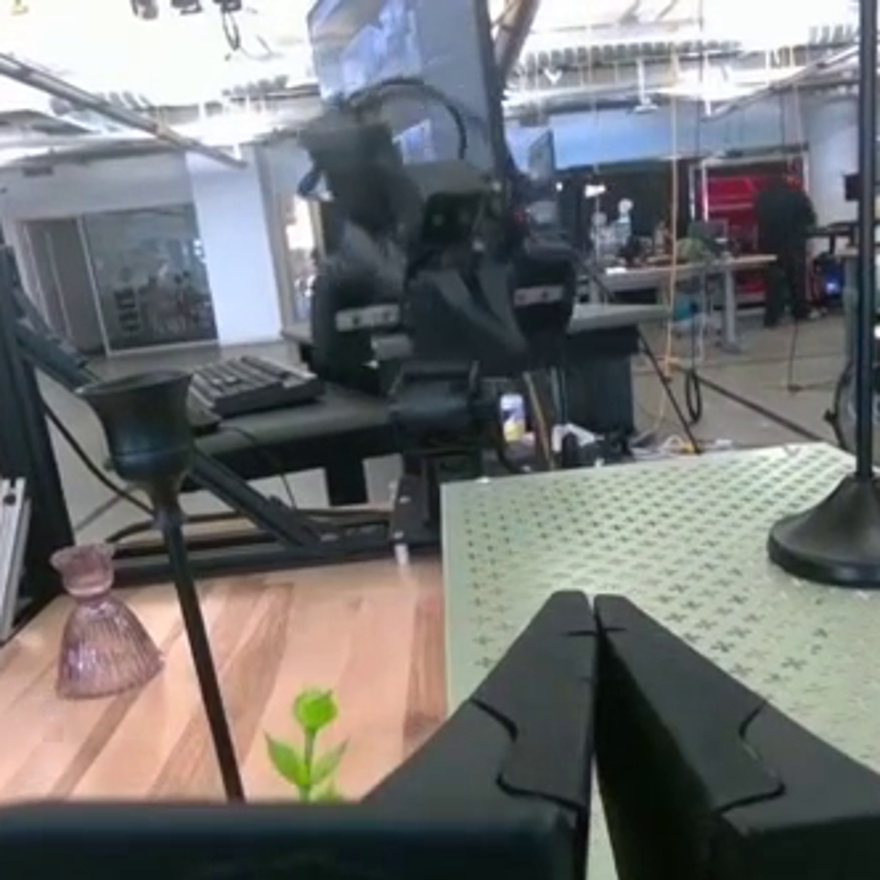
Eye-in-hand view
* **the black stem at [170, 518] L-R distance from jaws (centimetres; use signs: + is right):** -11
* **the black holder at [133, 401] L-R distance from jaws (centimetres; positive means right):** -12
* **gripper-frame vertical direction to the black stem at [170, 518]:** down
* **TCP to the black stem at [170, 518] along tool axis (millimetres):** 142
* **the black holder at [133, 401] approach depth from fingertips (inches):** 5
